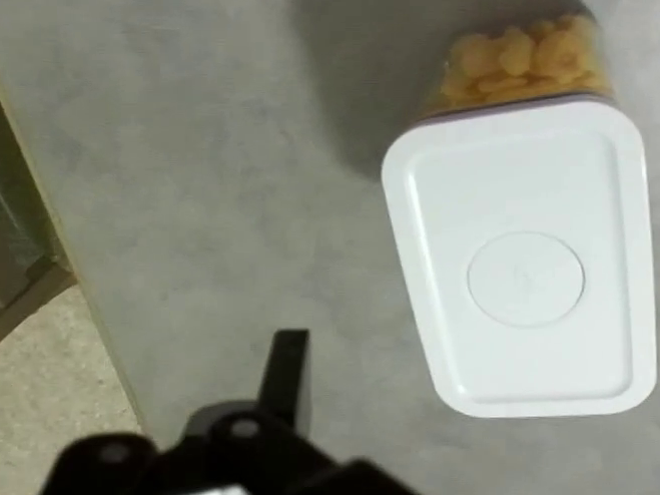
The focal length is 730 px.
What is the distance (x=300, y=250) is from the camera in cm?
54.9

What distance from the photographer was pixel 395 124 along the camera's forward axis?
47.4 centimetres

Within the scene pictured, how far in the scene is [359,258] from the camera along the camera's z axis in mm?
539

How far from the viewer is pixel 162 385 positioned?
672 mm

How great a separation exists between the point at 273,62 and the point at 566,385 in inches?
10.58

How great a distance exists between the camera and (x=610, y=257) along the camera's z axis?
305mm

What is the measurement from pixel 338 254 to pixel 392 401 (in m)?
0.148

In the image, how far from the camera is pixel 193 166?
1.744ft

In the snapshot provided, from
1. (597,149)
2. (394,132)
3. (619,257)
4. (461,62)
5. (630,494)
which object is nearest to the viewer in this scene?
(597,149)

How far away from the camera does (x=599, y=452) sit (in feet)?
1.901

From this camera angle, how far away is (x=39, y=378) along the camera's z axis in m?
1.839

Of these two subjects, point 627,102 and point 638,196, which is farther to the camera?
point 627,102

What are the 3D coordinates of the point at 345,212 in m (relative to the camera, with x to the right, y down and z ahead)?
(0.011, -0.024, 0.521)

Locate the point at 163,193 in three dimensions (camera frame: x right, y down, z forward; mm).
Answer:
(-121, -39, 550)

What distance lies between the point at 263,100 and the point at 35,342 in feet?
4.819

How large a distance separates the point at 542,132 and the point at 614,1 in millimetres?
167
